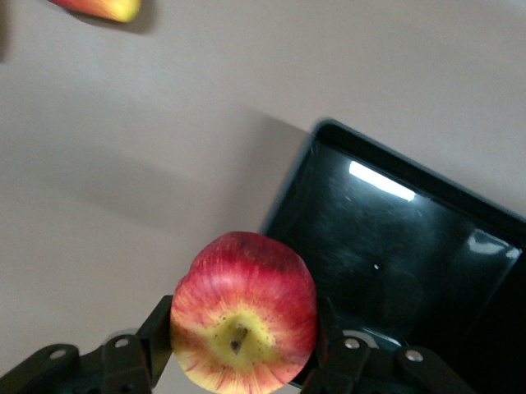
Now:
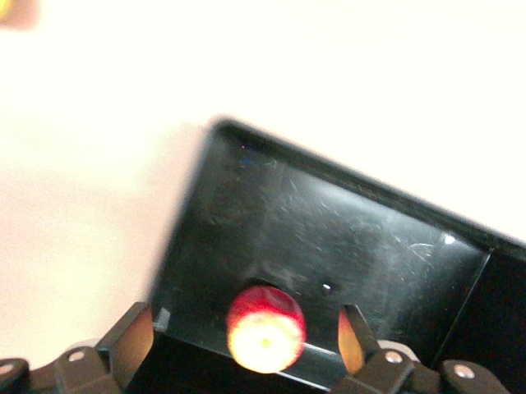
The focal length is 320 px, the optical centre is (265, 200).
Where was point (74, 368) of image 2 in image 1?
on the gripper
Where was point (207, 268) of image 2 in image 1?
hidden
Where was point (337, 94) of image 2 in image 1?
[403, 103]
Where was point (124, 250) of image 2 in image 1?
[208, 223]
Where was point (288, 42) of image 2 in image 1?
[366, 55]
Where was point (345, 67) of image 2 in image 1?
[412, 80]
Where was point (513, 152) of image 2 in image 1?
out of view
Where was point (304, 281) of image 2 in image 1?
[358, 261]
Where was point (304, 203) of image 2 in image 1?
[365, 194]
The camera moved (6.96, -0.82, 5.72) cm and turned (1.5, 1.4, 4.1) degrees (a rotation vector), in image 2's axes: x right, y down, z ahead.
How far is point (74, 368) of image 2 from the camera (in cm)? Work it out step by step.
In image 1: it moves with the camera, so can't triangulate
Depth by eye ≈ 9.8 cm
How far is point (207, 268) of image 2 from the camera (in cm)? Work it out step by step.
In image 1: hidden, so can't triangulate
Depth by eye ≈ 33.2 cm
